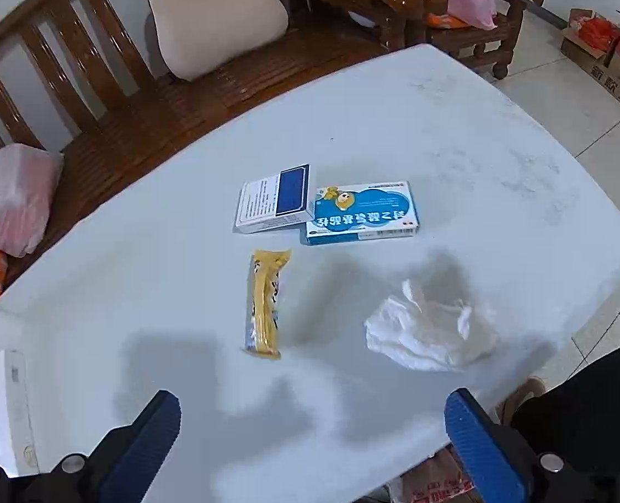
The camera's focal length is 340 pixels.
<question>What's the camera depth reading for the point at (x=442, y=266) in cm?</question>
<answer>32.2 centimeters</answer>
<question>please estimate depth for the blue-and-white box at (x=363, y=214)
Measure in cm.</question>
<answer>33.6 centimeters</answer>
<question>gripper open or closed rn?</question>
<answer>It's open.</answer>
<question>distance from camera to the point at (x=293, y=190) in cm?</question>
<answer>34.4 centimeters</answer>
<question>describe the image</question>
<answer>A gripper is over a white table with small cartons, a yellow wrapped item and a crumpled white tissue on it, with a wooden bench behind.</answer>
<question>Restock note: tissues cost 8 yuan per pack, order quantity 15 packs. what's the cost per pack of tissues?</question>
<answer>Tissues cost 8 yuan per pack.</answer>
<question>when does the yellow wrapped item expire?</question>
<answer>Can't tell from the photo.</answer>
